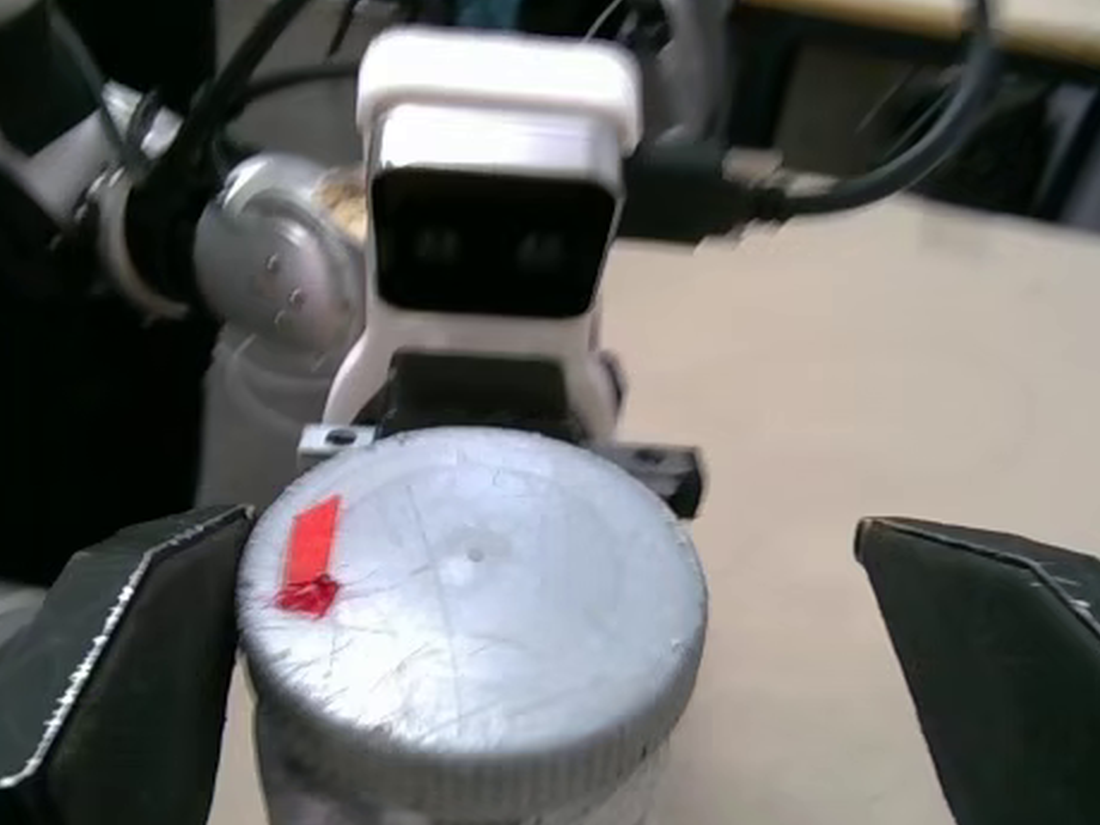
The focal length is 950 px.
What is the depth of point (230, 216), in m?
0.307
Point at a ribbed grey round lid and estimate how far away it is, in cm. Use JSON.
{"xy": [498, 661], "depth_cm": 8.3}
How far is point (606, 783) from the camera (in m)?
0.083
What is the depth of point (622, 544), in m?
0.096
